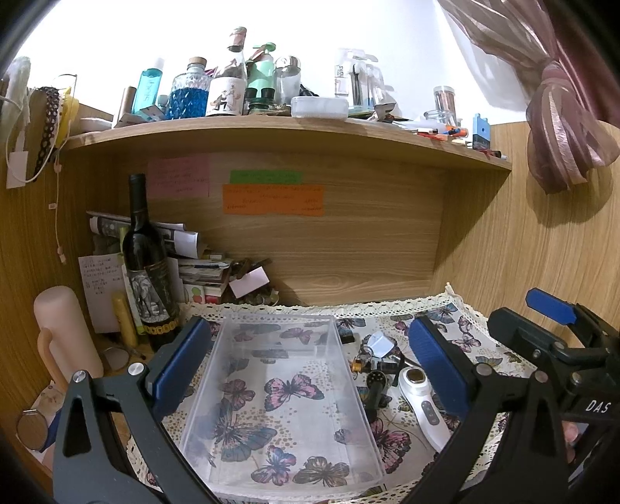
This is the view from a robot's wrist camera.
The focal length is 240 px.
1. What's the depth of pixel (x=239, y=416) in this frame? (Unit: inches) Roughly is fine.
9 inches.
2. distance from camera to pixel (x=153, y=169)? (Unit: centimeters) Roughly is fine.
41 centimeters.
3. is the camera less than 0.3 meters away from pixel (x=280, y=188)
No.
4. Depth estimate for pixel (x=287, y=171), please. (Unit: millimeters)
462 millimeters.
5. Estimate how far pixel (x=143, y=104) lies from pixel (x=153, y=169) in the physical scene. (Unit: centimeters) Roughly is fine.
16 centimeters.
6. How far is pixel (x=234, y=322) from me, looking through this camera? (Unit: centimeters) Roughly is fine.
33 centimeters.
